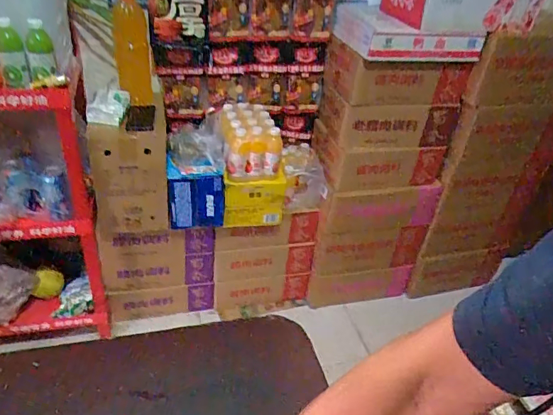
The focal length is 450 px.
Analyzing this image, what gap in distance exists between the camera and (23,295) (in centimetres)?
138.0

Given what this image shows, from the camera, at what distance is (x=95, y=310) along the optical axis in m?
1.46

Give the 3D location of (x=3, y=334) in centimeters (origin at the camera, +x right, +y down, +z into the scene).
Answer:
(-85.8, 39.8, 137.6)

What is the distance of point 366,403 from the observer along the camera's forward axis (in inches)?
13.77

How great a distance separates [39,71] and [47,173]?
0.916 feet

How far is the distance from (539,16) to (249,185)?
0.94 m

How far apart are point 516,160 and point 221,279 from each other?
1.11 meters

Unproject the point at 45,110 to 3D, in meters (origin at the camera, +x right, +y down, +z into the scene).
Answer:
(-0.542, -0.227, 1.030)

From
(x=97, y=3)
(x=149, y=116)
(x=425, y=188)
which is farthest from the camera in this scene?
(x=425, y=188)

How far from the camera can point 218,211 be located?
1.40 metres

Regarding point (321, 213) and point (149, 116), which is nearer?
point (149, 116)

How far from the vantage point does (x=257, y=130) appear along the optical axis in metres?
1.31

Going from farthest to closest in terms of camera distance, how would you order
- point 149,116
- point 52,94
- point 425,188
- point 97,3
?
point 425,188, point 149,116, point 97,3, point 52,94

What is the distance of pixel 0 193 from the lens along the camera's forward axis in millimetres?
1176

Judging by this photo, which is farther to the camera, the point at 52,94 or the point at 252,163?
the point at 252,163

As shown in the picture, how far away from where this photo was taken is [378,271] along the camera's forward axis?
5.703ft

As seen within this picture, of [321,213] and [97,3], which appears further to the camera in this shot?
[321,213]

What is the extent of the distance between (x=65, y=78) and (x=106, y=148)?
20.4cm

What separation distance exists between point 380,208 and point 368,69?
49.7cm

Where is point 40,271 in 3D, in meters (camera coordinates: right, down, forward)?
(-0.757, 0.204, 1.411)

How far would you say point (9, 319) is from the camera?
1365mm

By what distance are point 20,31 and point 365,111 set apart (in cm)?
95.5

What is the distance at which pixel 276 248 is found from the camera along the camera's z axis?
1.58 m
